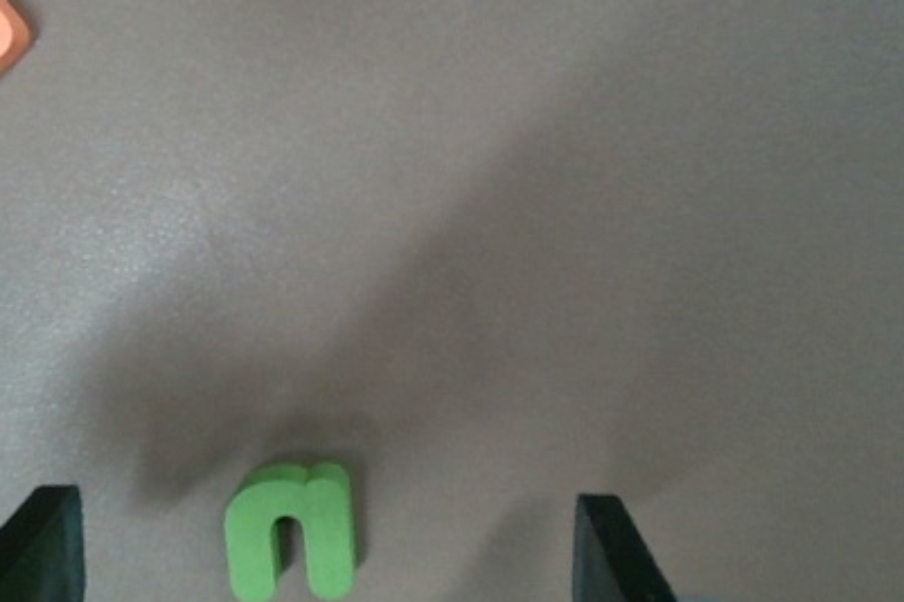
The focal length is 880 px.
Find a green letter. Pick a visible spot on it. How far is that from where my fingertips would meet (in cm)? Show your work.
Where the fingertips would meet: at (328, 538), depth ≈ 16.4 cm
Green letter: at (314, 497), depth ≈ 16.1 cm
Ahead = object depth − fingertip depth = 16.1 − 16.4 = -0.3 cm
Right of the fingertips ≈ -0.2 cm
Down from the fingertips ≈ -0.9 cm
Distance = √(ahead² + right² + down²) = √((-0.3)² + (-0.2)² + (-0.9)²) = 1.0 cm
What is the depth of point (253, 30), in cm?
16.0
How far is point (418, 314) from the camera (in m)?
0.165
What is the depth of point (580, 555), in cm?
14.4
